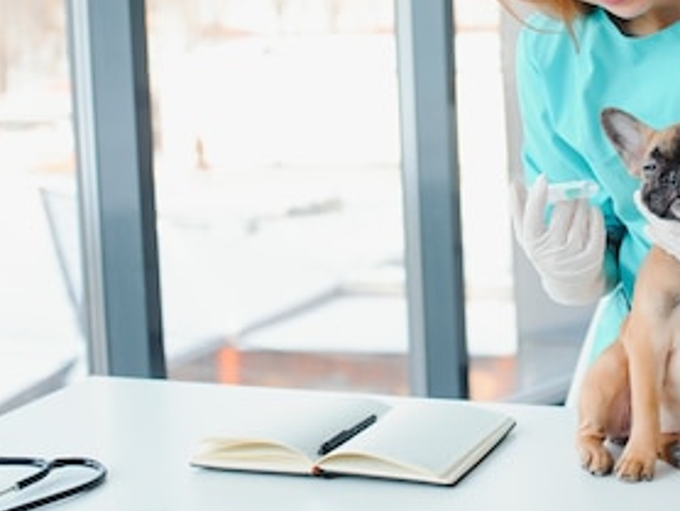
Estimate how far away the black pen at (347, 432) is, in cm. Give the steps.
Opposite edges: (317, 454), (377, 415)
Physical size across the view ≈ 8.1 cm
Size in pixels = sqrt((377 - 317)^2 + (454 - 415)^2) = 72 px
Focal length ≈ 1540 px
Distance from the camera = focal length * physical size / size in pixels = 1540 * 8.1 / 72 = 173.2 cm
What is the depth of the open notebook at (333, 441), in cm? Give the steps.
Opposite edges: (206, 437), (486, 457)
Physical size across the view ≈ 31.1 cm
Size in pixels = sqrt((486 - 206)^2 + (457 - 437)^2) = 281 px
Distance from the camera = focal length * physical size / size in pixels = 1540 * 31.1 / 281 = 170.4 cm
